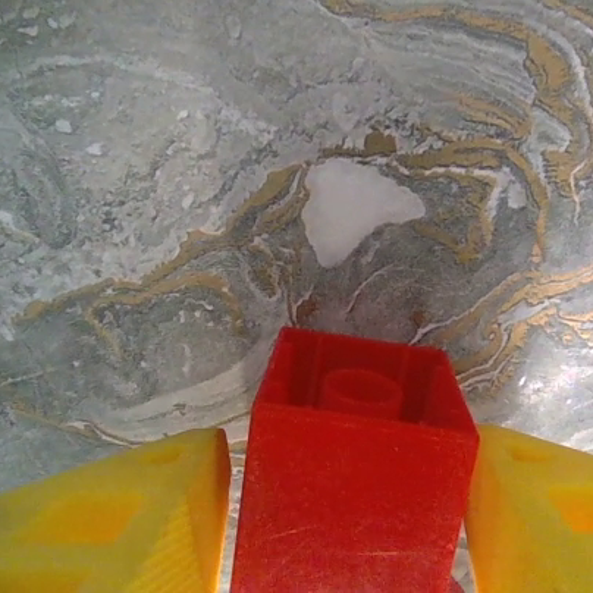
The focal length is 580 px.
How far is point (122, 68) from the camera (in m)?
0.101
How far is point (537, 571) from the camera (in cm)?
5.9
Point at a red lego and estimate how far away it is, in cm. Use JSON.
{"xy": [355, 468], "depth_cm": 8.0}
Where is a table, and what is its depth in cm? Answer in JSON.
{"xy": [150, 153], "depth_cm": 10.4}
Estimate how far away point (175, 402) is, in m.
0.113
